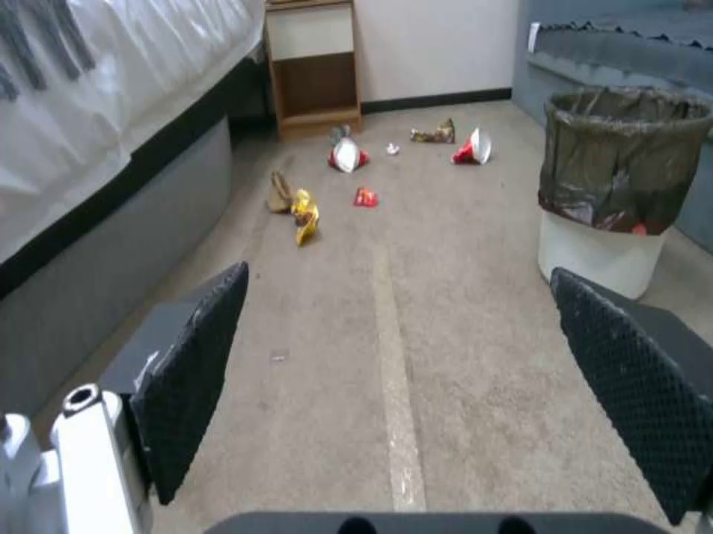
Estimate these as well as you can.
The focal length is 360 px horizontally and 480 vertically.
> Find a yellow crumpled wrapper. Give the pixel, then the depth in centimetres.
(305, 213), 97.5 centimeters
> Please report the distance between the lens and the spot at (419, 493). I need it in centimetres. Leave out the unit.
40.9
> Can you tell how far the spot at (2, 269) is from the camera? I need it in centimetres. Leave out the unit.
47.1
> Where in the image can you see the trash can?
(621, 188)
